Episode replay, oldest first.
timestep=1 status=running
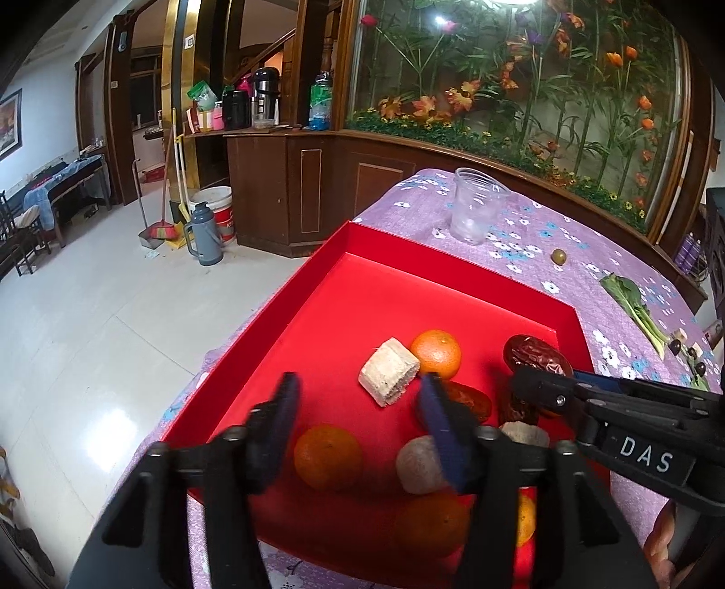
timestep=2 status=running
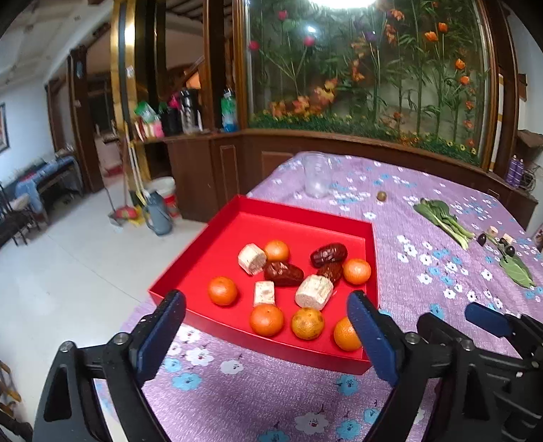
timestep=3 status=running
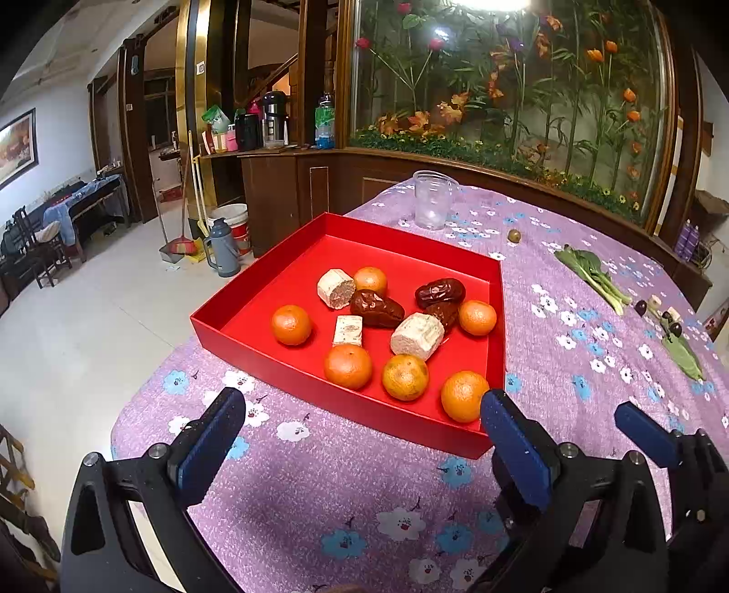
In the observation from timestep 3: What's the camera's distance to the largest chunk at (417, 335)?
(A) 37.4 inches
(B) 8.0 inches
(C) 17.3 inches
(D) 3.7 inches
B
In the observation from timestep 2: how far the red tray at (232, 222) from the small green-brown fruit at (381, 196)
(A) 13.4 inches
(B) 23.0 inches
A
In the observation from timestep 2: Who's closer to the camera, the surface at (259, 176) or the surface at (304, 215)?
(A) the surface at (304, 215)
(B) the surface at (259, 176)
A
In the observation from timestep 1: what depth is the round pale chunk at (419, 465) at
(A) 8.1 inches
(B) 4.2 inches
B
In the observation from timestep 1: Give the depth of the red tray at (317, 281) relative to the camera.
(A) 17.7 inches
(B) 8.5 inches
B
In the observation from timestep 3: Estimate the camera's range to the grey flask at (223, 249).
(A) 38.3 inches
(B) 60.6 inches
B
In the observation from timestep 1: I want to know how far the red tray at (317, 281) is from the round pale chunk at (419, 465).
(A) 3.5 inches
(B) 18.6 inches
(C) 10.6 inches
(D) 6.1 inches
D
